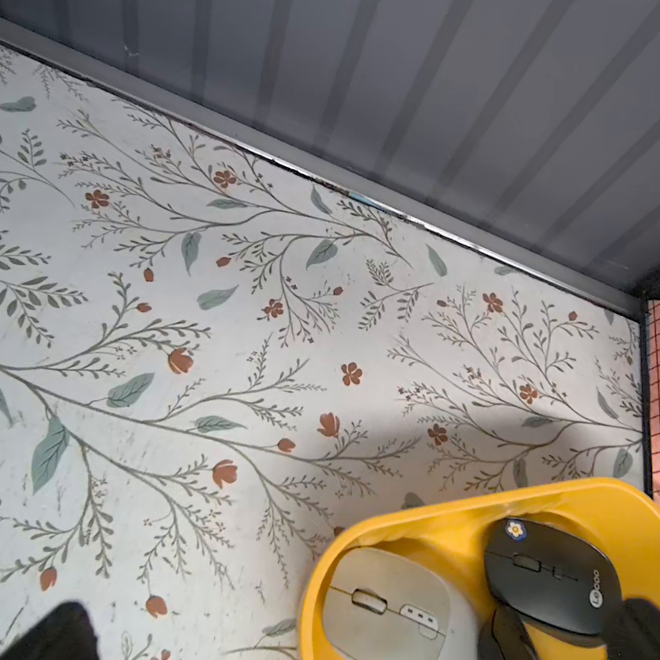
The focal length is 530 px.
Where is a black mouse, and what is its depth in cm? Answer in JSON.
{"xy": [549, 574], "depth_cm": 32.6}
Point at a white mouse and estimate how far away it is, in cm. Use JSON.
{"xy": [402, 624], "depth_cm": 28.1}
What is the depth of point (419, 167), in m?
0.47
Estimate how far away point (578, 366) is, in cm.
44.6
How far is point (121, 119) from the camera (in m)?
0.41
